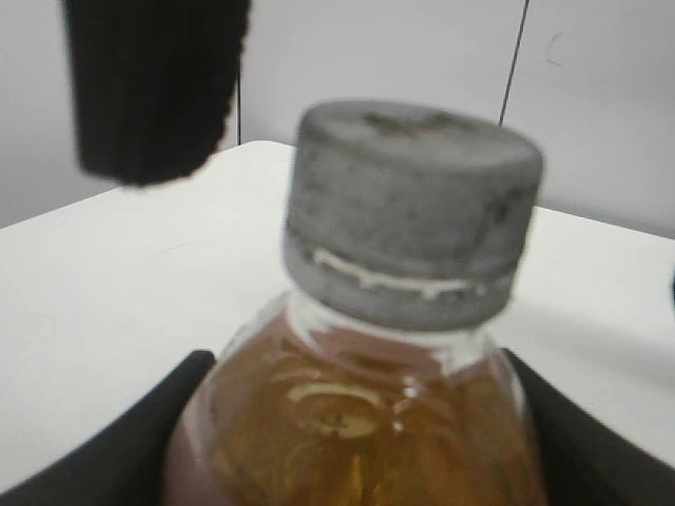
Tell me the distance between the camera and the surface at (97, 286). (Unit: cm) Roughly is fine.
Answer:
34 centimeters
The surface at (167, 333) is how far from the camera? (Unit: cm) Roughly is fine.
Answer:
31 centimeters
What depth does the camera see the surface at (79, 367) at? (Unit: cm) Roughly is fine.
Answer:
27 centimeters
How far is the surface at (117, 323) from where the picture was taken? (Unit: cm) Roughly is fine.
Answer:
31 centimeters
